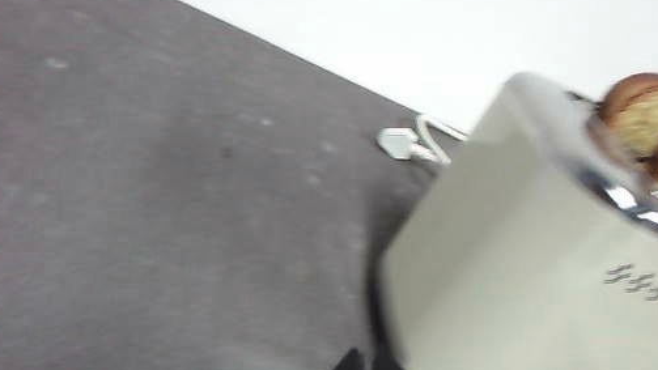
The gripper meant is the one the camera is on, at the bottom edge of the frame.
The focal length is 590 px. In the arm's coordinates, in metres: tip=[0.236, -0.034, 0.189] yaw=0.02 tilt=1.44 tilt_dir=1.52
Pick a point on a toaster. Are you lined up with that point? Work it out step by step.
Toaster: at (555, 313)
Going straight down, the gripper lands: below the image
Error right in the image ≈ 0.130 m
Error up in the image ≈ 0.147 m
Image right, in the arm's axes = (cos(yaw), sin(yaw)) = (cos(0.02), sin(0.02)) = (1.000, 0.020)
Image up, in the arm's axes = (-sin(yaw), cos(yaw)) = (-0.020, 1.000)
Move = error right * image right + error up * image up = 0.130 * (1.000, 0.020) + 0.147 * (-0.020, 1.000) = (0.127, 0.150) m
Target = tip + move = (0.236, -0.034) + (0.127, 0.150) = (0.363, 0.116) m
Distance to move = sqrt(0.127^2 + 0.150^2) = 0.197 m
Lined up (within 0.02 m)? 0.197 >= 0.02, so no
